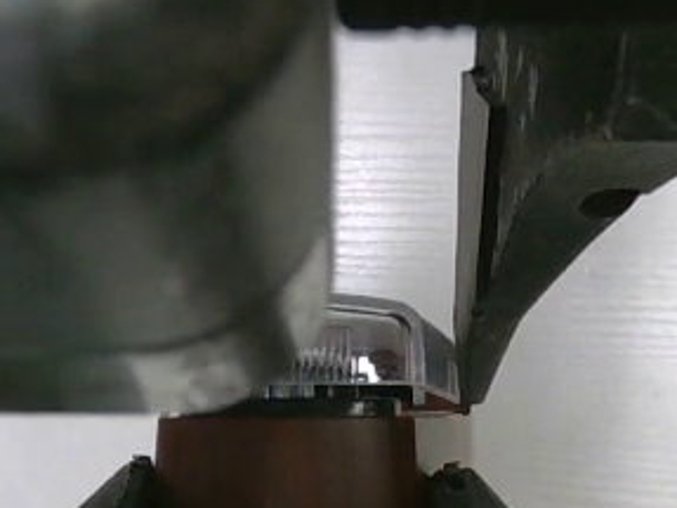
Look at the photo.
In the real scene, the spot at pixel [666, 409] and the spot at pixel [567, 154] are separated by twenty-three centimetres, point to point.
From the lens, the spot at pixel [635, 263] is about thirty-four centimetres away.
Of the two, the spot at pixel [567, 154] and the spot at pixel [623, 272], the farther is the spot at pixel [623, 272].
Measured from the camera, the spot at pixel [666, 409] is thirty-two centimetres away.
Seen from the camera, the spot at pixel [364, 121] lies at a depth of thirty-six centimetres.
